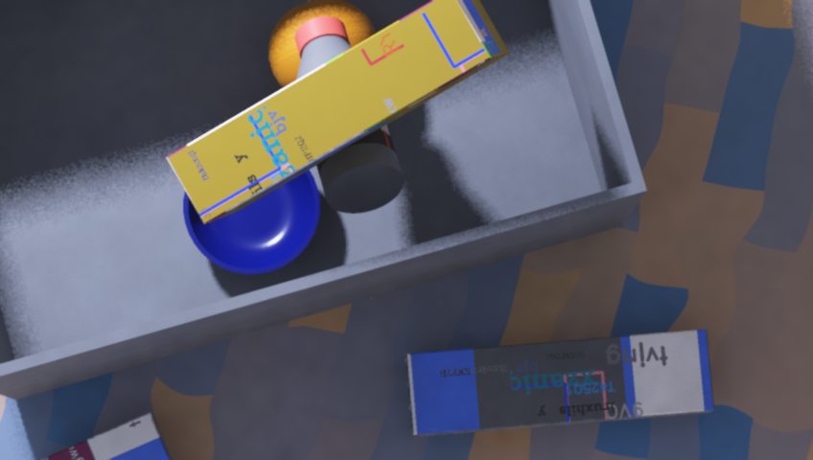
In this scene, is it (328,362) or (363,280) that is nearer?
(363,280)

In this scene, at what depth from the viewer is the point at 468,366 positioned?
1.599m

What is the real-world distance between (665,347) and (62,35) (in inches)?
16.18

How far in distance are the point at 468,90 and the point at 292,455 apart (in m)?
0.245

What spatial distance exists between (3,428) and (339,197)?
0.273 metres

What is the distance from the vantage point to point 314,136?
1.438m

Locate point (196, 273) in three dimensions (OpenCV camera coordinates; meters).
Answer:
(-0.127, 0.026, 1.640)

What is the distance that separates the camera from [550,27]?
1657mm

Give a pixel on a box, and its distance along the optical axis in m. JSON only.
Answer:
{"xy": [559, 382], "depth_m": 1.598}

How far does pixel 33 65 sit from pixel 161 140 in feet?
0.298

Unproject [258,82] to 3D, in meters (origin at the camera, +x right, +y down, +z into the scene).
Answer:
(-0.090, -0.089, 1.653)

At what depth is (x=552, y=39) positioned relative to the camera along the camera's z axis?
165.6cm

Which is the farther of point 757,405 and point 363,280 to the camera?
point 757,405

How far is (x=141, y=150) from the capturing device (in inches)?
64.90

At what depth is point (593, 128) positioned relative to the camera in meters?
1.590

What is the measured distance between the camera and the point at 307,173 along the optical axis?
1621 millimetres

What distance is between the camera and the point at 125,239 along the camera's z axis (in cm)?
164.2
